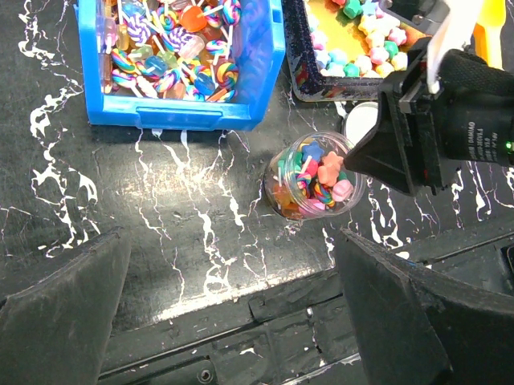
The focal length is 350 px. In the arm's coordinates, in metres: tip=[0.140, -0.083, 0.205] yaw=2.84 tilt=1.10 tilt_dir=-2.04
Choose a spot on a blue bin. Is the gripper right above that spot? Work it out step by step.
Blue bin: pixel (120, 110)
Going straight down, the gripper lands at: (171, 251)
Offset right in the picture ~ -0.053 m
Offset up in the picture ~ 0.112 m
Picture right, in the arm's axes = (cos(yaw), sin(yaw)) = (cos(2.84), sin(2.84)) = (-0.955, 0.297)
Picture up, in the arm's axes = (-sin(yaw), cos(yaw)) = (-0.297, -0.955)
Move = offset right * picture right + offset up * picture up = -0.053 * (-0.955, 0.297) + 0.112 * (-0.297, -0.955) = (0.017, -0.123) m
Goal = tip + move = (0.140, -0.083) + (0.017, -0.123) = (0.157, -0.206) m
Distance to move = sqrt(0.017**2 + (-0.123)**2) = 0.124 m
Lined up (within 0.02 m)? 0.124 >= 0.02, so no
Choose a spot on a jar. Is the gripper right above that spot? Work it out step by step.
Jar: pixel (300, 200)
Going straight down, the gripper lands at: (171, 251)
Offset right in the picture ~ 0.116 m
Offset up in the picture ~ 0.049 m
Picture right, in the arm's axes = (cos(yaw), sin(yaw)) = (cos(2.84), sin(2.84)) = (-0.955, 0.297)
Picture up, in the arm's axes = (-sin(yaw), cos(yaw)) = (-0.297, -0.955)
Move = offset right * picture right + offset up * picture up = 0.116 * (-0.955, 0.297) + 0.049 * (-0.297, -0.955) = (-0.125, -0.012) m
Goal = tip + move = (0.140, -0.083) + (-0.125, -0.012) = (0.015, -0.095) m
Distance to move = sqrt((-0.125)**2 + (-0.012)**2) = 0.126 m
Lined up (within 0.02 m)? 0.126 >= 0.02, so no
